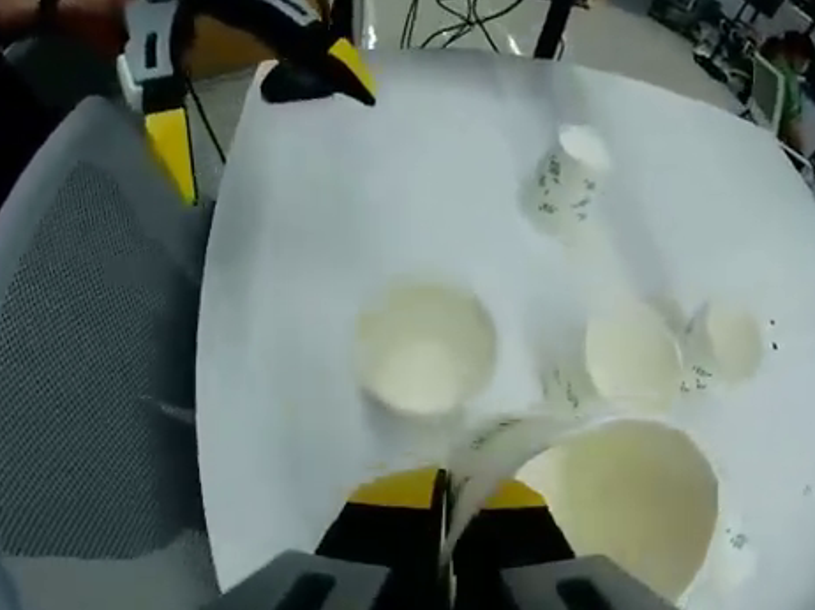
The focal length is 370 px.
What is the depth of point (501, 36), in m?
1.92
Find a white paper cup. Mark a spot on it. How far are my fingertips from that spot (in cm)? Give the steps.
Where the fingertips would meet: at (476, 436), depth ~ 12.8 cm
White paper cup: at (429, 337), depth ~ 17.3 cm
Forward = object depth - fingertip depth = 17.3 - 12.8 = 4.5 cm
Right of the fingertips ~ -1.9 cm
Down from the fingertips ~ -3.1 cm
Distance = sqrt(forward**2 + right**2 + down**2) = sqrt(4.5**2 + (-1.9)**2 + (-3.1)**2) = 5.8 cm
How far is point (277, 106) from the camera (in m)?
0.37
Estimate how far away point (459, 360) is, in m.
0.17
